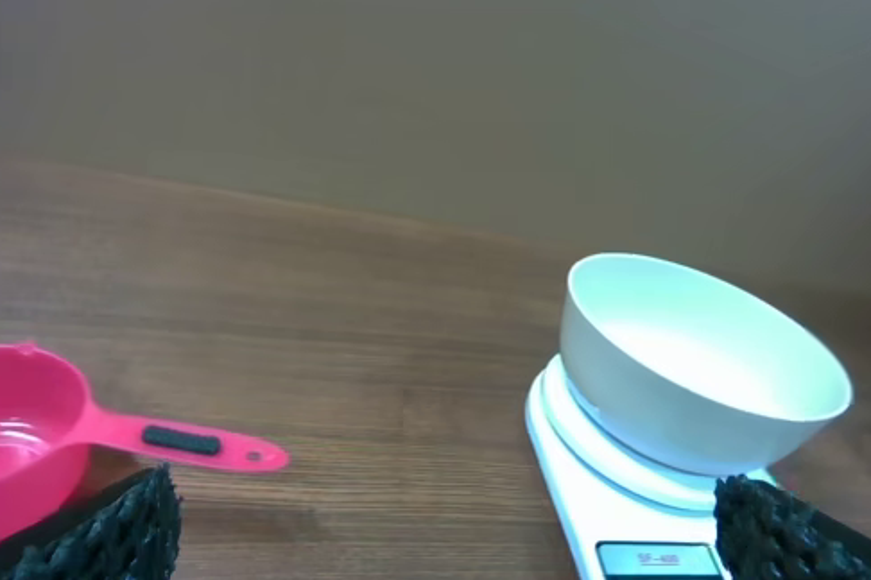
Wrist-cam up/down from the gripper axis toward the white scale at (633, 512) = down
left/right shift for the white bowl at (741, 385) = right by 189 mm
L/R of the white scale w.r.t. gripper = right
